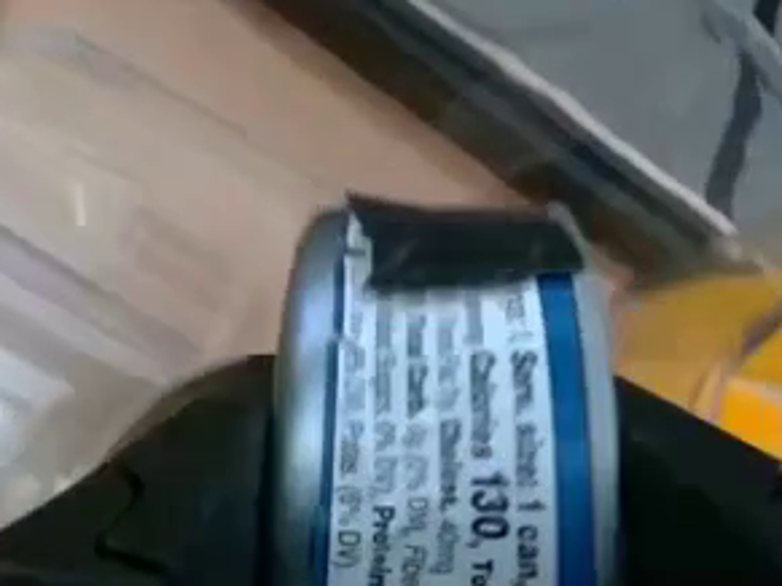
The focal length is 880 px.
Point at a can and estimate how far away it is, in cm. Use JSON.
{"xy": [444, 584], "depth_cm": 7.2}
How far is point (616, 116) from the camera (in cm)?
27.5
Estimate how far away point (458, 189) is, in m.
0.256
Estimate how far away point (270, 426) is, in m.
0.088
